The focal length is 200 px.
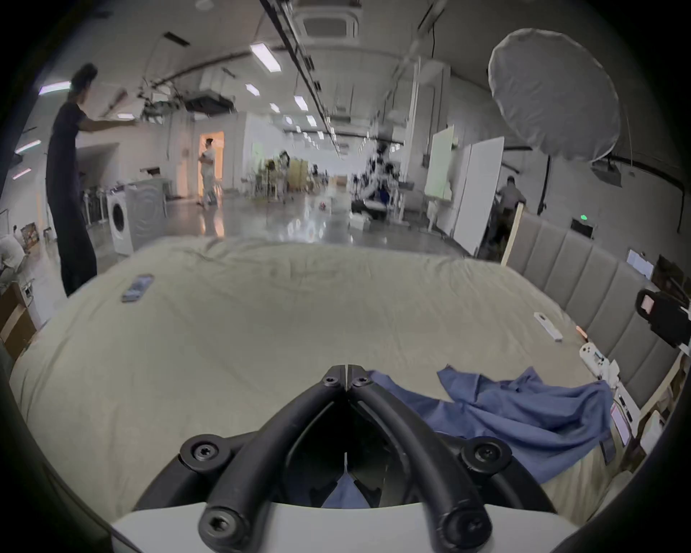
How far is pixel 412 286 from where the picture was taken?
619 mm

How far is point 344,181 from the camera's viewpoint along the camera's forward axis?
6.15 meters

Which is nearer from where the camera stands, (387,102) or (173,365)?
(173,365)

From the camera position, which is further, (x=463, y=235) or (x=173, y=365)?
(x=463, y=235)

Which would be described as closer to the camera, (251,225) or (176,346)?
(176,346)

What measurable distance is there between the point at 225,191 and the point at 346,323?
7.18m

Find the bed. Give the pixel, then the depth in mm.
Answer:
(261, 328), 383 mm

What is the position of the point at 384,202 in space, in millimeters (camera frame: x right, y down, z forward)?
(802, -1538, 4014)

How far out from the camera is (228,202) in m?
4.61

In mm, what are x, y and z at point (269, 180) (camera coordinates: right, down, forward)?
(-2173, -2781, 5201)

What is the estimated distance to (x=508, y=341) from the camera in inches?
16.20

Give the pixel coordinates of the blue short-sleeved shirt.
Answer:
[523, 411]

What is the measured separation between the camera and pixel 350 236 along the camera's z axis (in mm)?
2751

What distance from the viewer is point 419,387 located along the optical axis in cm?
30.1

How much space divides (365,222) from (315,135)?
4.99 m

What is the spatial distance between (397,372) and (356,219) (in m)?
2.98

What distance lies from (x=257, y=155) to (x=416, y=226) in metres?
5.74

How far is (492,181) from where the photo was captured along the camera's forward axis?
201.7 cm

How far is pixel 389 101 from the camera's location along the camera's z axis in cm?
511.9
